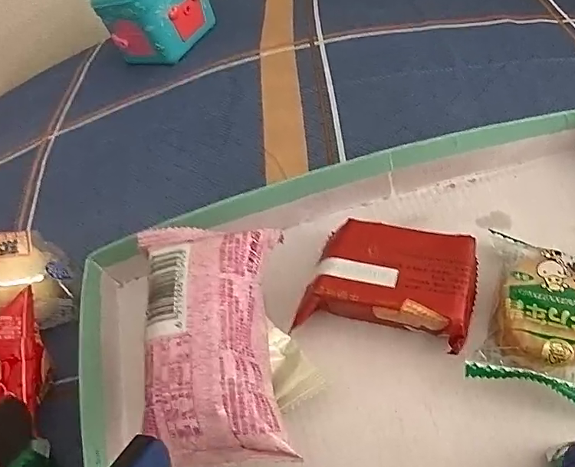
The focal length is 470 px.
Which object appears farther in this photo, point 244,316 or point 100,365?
point 100,365

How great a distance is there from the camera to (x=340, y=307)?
196mm

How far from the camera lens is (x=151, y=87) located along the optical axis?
1.210ft

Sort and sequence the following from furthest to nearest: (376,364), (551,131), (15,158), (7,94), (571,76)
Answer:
(7,94), (15,158), (571,76), (551,131), (376,364)

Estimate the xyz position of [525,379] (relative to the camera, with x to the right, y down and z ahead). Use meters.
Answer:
(0.099, 0.060, 0.172)

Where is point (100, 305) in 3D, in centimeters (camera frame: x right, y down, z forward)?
(-10.0, 3.5, 23.5)

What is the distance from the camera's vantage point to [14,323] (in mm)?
212

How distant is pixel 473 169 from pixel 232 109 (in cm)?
16.6

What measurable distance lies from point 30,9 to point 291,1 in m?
0.322

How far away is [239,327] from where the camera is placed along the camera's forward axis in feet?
0.545

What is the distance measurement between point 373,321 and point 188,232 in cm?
8.9

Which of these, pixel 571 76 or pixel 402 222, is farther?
pixel 571 76

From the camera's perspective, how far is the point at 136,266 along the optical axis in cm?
25.1

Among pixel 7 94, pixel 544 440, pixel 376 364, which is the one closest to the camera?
pixel 544 440

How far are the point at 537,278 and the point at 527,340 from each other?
0.029 m

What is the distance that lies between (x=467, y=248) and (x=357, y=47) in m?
0.200

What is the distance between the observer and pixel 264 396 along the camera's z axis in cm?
16.1

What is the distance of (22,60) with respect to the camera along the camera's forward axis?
501mm

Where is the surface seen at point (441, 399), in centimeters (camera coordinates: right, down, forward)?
(6.3, 6.8, 17.8)

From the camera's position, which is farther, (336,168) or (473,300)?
(336,168)

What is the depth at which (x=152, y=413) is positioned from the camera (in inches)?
6.15

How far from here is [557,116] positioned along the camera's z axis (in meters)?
0.213

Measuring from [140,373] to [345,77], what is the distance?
22.2 cm
